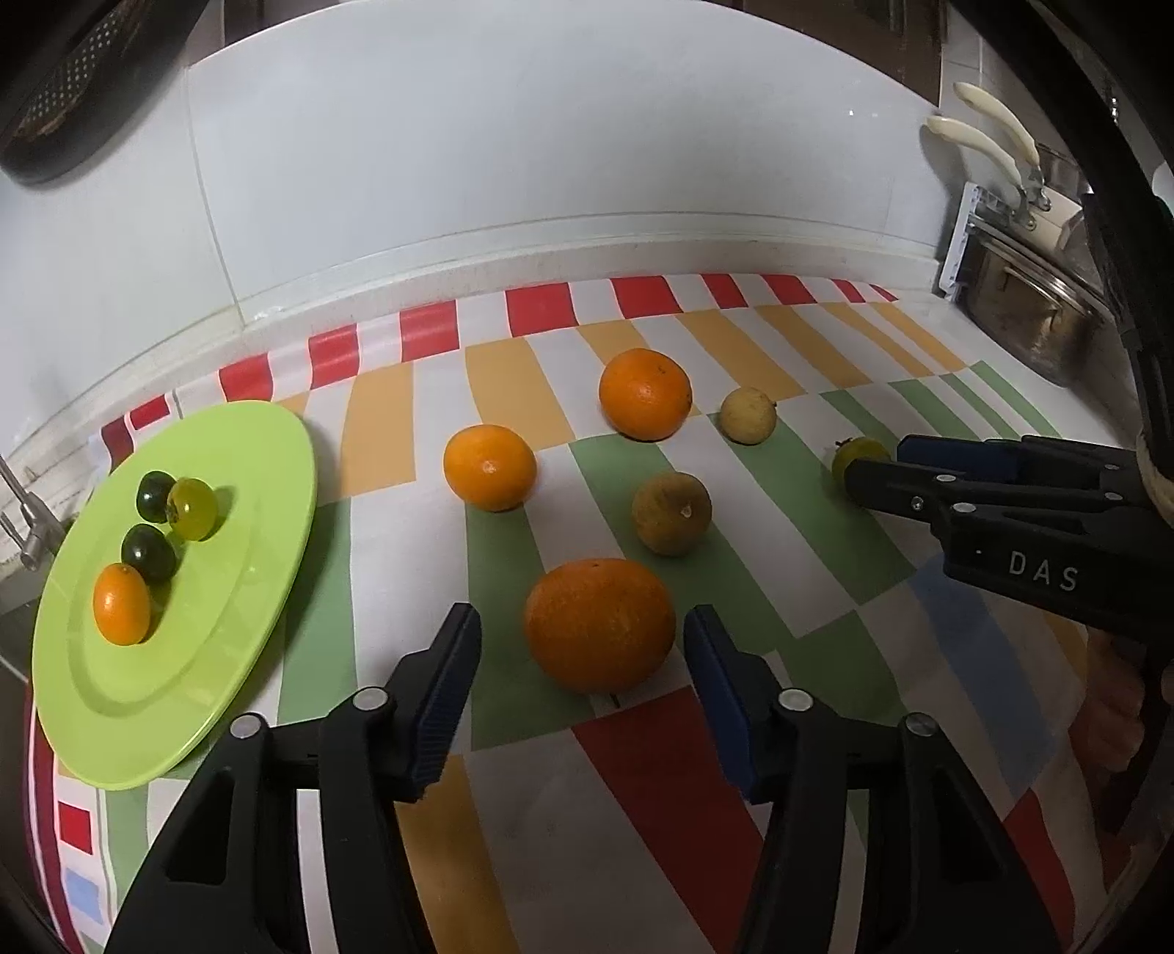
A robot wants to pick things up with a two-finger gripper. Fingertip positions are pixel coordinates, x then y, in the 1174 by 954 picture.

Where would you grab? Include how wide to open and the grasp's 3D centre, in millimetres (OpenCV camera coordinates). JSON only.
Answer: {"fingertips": [[416, 495], [575, 475]], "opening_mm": 63, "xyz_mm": [-34, -5, 172]}

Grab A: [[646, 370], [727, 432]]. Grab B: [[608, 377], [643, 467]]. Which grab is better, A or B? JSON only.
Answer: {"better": "B", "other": "slips"}

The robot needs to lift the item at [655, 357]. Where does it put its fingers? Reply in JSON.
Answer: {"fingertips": [[576, 408], [713, 423]]}

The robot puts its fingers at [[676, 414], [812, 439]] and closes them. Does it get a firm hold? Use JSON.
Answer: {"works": false, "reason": "blocked"}

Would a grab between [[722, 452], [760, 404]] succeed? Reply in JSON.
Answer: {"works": true}

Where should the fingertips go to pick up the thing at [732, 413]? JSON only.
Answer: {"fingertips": [[706, 423], [784, 433]]}

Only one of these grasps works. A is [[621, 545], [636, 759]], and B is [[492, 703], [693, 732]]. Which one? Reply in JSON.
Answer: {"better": "A", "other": "slips"}

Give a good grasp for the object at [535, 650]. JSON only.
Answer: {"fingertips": [[495, 636], [705, 644]]}

